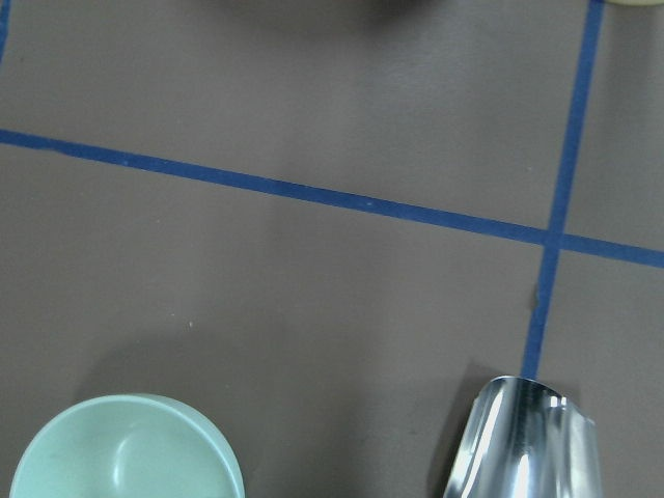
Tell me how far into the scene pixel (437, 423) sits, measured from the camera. 30.6cm
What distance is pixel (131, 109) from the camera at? 33.1cm
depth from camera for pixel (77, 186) 33.2cm
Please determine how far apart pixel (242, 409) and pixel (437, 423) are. 12.7cm
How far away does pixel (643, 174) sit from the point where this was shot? 30.0cm
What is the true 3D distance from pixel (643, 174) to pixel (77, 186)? 37.4cm
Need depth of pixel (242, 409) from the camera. 31.7cm
